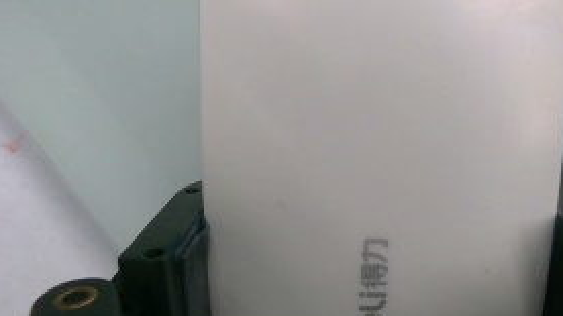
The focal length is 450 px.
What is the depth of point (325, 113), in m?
0.08
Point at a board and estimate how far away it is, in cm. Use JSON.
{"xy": [72, 104], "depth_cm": 18.6}
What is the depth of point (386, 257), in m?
0.08
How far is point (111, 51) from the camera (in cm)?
17.5
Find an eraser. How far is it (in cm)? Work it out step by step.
Position in the image: (388, 155)
Edges: (205, 195), (557, 195)
Size in the image = 557 - 205 = 352 px
Real size ≈ 6.4 cm
Distance from the camera = focal length · real size / size in the image = 450 · 6.4 / 352 = 8.2 cm
